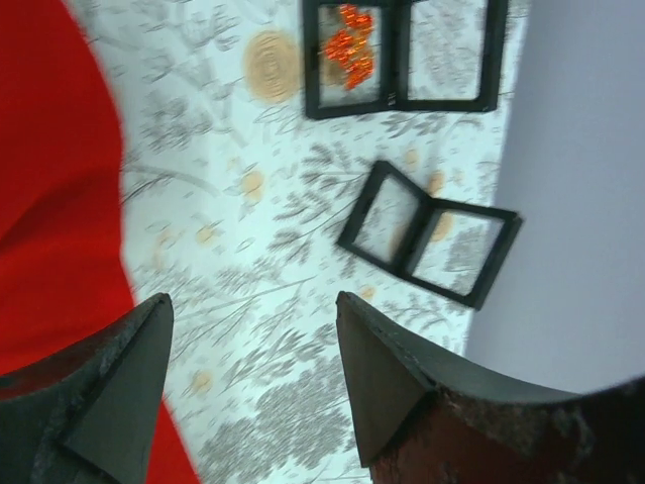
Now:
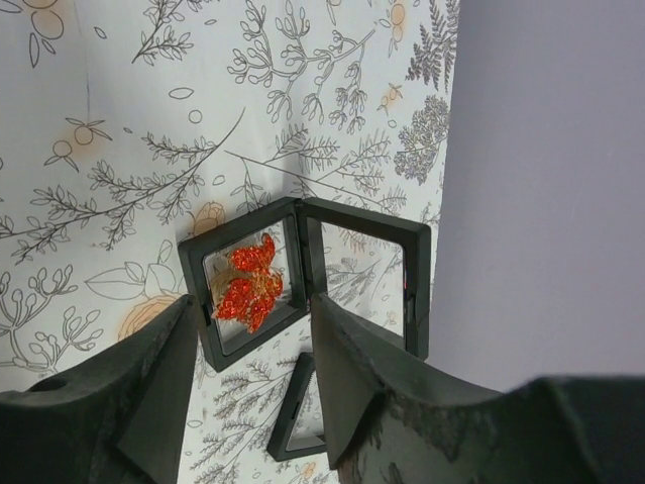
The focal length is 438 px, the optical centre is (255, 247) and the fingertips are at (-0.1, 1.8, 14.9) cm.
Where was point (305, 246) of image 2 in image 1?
[397, 36]
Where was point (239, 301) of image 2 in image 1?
[342, 47]
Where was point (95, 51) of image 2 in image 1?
out of view
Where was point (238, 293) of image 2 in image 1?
[342, 40]
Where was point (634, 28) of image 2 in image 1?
out of view
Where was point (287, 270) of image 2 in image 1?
[379, 57]
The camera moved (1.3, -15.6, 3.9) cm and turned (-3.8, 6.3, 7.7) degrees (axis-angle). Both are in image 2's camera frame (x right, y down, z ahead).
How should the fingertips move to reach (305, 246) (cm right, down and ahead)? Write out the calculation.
In image 1: (397, 36)
Lens distortion: small
Without the rotation = (397, 36) rotated by (3.8, -6.3, -7.7) degrees = (318, -9)
Parallax in y = -9 - 246 = -255 px
Pixels from centre = -9 - 247 = -256 px
Depth = (focal length * move down - pixels from centre * move ahead) / parallax = (438 * (-15.6) - (-256) * 3.9) / (-255) = (-6832.8 - (-998.4)) / (-255) = -5834.4 / (-255) = 22.9 cm
Right of the camera = (x - centre x) * depth / focal length = (305 - 255) * 22.9 / 438 = 2.6 cm
Down from the camera = (y - centre y) * depth / focal length = (246 - 247) * 22.9 / 438 = -0.1 cm
Offset = (right, down, depth) - fingertips = (2.6, -0.1, 22.9) - (-0.1, 1.8, 14.9) = (2.7, -1.9, 8.0) cm
Between the fingers? no
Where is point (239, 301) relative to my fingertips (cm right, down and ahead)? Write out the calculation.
In image 1: (342, 47)
Lens distortion: small
Without the rotation = (342, 47) rotated by (3.8, -6.3, -7.7) degrees = (265, 7)
Parallax in y = 7 - 301 = -294 px
Pixels from centre = 7 - 247 = -240 px
Depth = (focal length * move down - pixels from centre * move ahead) / parallax = (438 * (-15.6) - (-240) * 3.9) / (-294) = (-6832.8 - (-936)) / (-294) = -5896.8 / (-294) = 20.1 cm
Right of the camera = (x - centre x) * depth / focal length = (239 - 255) * 20.1 / 438 = -0.7 cm
Down from the camera = (y - centre y) * depth / focal length = (301 - 247) * 20.1 / 438 = 2.5 cm
Offset = (right, down, depth) - fingertips = (-0.7, 2.5, 20.1) - (-0.1, 1.8, 14.9) = (-0.6, 0.7, 5.2) cm
Between the fingers? no
